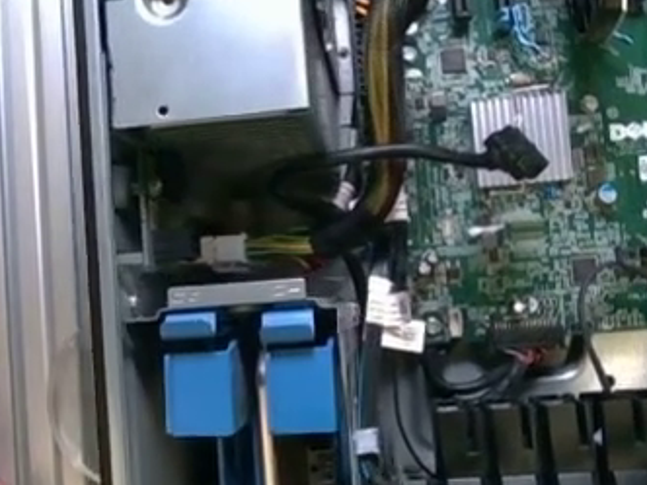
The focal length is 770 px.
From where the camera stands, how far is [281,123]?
0.806ft

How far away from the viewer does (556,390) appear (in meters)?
0.374

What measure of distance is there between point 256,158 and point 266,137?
0.122 ft

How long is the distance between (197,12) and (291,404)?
12.5 cm

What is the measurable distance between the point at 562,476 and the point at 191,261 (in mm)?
158

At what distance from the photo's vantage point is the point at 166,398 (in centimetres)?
25.8

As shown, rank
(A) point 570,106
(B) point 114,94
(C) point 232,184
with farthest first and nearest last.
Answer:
(A) point 570,106, (C) point 232,184, (B) point 114,94

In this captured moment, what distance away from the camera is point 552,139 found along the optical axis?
359mm

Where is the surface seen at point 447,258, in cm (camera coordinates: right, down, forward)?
(5.9, 0.7, 37.0)

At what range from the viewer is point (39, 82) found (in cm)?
42.0

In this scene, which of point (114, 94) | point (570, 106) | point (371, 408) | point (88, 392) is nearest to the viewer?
point (114, 94)

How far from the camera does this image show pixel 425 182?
374 mm

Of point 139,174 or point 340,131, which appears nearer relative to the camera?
point 139,174

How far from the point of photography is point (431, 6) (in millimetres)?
377

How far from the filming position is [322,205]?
0.373 metres

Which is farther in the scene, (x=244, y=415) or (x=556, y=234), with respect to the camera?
(x=556, y=234)

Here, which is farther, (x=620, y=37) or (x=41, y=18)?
(x=41, y=18)

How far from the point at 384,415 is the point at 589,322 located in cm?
10.6

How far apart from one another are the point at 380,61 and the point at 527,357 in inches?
6.07

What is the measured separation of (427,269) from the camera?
1.191 ft

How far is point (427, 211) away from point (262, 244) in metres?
0.103

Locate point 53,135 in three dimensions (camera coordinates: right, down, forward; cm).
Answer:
(-14.9, -5.9, 41.8)

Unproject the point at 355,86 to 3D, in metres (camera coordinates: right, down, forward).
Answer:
(0.016, -0.078, 0.383)
